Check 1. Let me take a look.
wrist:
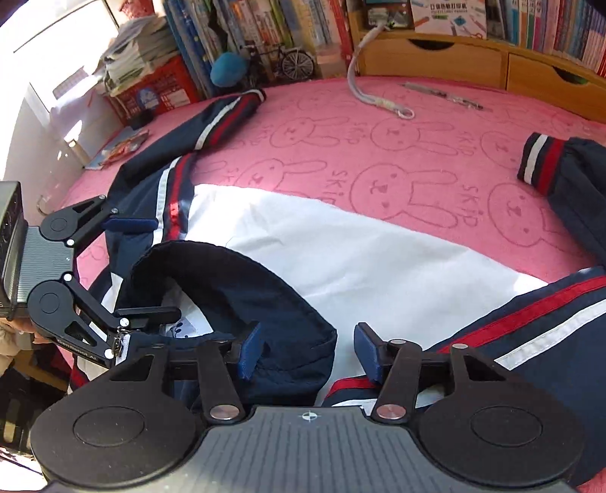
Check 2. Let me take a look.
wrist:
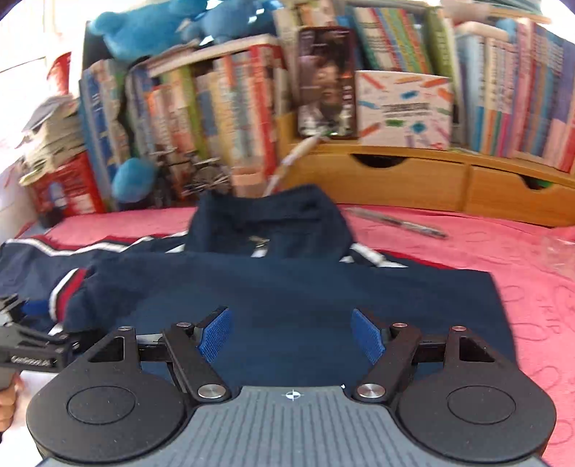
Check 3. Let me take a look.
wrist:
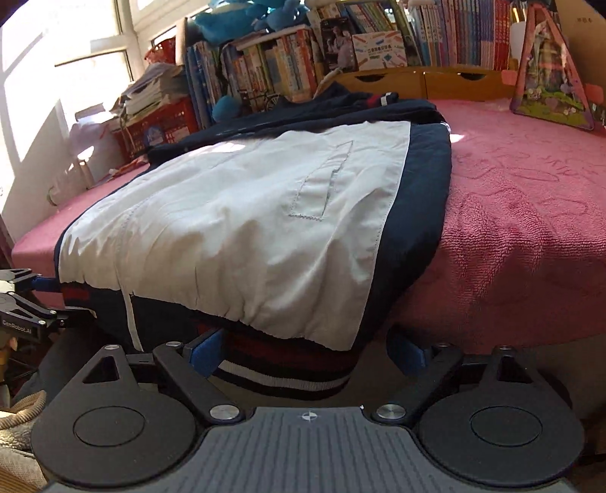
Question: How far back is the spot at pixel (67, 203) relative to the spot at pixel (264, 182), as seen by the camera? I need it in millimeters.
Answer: around 391 mm

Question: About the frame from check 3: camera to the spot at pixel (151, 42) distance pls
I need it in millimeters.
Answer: around 763 mm

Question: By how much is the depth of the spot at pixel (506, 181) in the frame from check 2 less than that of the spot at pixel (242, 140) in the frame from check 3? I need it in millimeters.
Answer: 101 mm

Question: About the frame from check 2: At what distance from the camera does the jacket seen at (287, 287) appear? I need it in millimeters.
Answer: around 217 mm

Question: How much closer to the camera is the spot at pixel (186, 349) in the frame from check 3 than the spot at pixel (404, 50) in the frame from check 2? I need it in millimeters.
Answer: 200 mm

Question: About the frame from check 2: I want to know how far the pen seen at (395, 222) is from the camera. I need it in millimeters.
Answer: around 316 mm

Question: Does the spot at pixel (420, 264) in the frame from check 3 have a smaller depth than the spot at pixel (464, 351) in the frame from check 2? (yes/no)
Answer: no

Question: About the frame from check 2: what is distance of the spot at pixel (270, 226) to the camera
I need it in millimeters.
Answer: around 309 mm

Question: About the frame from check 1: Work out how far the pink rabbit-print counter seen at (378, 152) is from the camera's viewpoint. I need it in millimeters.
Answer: around 293 mm

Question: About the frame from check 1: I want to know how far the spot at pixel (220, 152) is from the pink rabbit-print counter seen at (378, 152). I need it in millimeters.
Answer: around 223 mm

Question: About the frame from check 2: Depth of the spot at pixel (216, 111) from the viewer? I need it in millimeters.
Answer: around 382 mm

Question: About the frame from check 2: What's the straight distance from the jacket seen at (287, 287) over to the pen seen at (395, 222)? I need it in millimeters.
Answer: around 176 mm

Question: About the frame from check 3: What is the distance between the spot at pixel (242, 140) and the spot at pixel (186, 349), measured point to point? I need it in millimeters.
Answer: around 350 mm

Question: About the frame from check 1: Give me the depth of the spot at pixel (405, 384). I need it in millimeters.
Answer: around 67 mm

